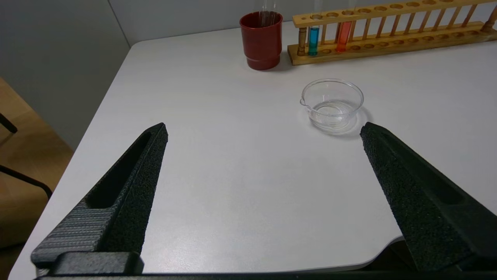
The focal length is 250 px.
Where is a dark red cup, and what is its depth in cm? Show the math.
Pixel: (261, 38)
Edges: (242, 40), (281, 41)
Size in pixels = √((281 − 242)² + (41 − 40)²) = 39 px
Real size ≈ 7.4 cm
Depth = focal length × real size ÷ size in pixels = 250 × 7.4 ÷ 39 = 47.4 cm
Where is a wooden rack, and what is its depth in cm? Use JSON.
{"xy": [437, 36], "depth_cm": 50.3}
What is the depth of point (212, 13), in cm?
65.1
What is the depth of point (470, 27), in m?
0.509
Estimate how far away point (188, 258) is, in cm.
27.3
